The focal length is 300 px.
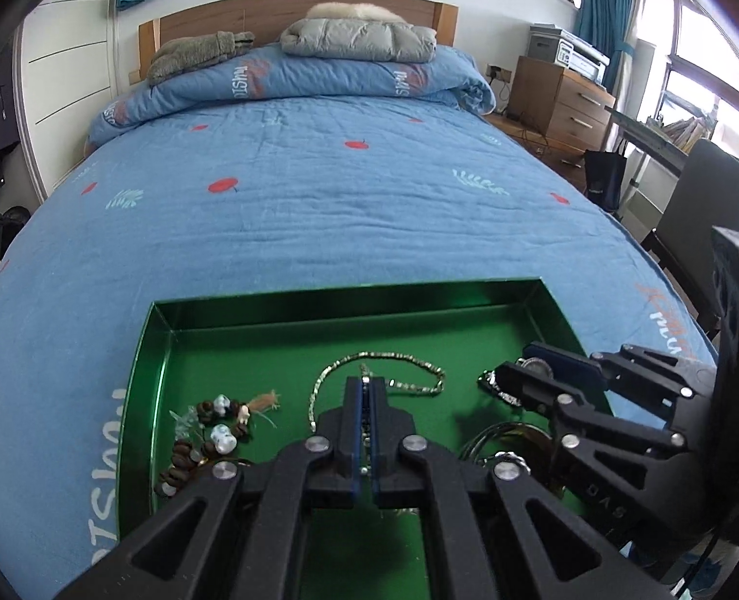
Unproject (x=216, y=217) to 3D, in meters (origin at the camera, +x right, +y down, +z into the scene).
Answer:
(-0.171, -0.094, 0.295)

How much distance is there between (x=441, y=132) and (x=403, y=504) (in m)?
0.738

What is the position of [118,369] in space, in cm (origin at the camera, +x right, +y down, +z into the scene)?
(-18.8, 5.1, 16.0)

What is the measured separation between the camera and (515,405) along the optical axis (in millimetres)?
174

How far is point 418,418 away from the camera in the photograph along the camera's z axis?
6.57 inches

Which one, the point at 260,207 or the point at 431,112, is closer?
the point at 260,207

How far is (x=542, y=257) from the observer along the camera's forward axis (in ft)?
1.004

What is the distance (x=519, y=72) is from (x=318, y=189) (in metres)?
1.717

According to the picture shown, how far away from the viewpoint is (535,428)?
15.1cm

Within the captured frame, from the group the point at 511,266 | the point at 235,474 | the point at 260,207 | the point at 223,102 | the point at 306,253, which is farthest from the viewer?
the point at 223,102

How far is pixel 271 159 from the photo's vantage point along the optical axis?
0.414 meters

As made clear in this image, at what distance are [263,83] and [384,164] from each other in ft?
2.236

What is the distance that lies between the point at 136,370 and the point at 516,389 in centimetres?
21.6

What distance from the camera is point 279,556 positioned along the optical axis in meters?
0.039

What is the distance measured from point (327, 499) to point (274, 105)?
0.934 m

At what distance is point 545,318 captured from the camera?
8.38 inches

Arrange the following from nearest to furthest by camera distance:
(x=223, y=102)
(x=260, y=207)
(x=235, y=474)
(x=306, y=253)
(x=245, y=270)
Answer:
(x=235, y=474) < (x=245, y=270) < (x=306, y=253) < (x=260, y=207) < (x=223, y=102)

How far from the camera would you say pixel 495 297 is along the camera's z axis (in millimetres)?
223

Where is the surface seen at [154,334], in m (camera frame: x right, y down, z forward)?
(-0.143, 0.022, 0.160)

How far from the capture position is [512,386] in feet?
0.466

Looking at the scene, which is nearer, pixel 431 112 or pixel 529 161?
pixel 529 161

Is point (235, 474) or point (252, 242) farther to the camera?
point (252, 242)

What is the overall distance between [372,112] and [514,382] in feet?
2.545
